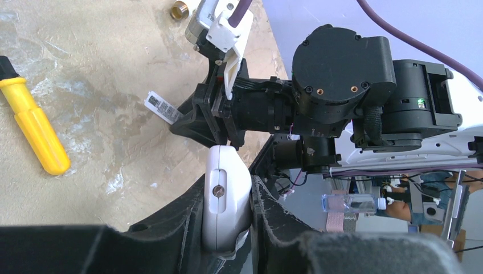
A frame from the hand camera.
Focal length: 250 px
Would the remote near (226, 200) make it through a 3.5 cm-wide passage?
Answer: yep
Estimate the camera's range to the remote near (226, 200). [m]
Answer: Looking through the camera, the remote near (226, 200) is about 0.102 m away.
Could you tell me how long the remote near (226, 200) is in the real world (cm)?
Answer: Lengthwise, the remote near (226, 200) comes in at around 4.6 cm.
